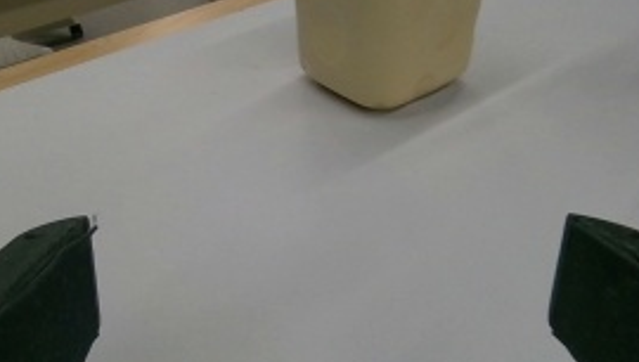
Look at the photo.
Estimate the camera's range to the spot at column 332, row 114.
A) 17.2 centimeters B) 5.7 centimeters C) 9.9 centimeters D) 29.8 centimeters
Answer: D
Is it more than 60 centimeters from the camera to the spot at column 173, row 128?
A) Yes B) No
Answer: B
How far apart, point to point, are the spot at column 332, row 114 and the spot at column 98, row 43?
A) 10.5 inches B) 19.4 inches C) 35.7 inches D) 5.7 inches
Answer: A
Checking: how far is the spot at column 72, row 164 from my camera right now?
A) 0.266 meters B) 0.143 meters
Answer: A
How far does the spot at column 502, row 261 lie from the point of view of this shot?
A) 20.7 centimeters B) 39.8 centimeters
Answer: A
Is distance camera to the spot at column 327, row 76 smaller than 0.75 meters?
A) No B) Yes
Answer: B
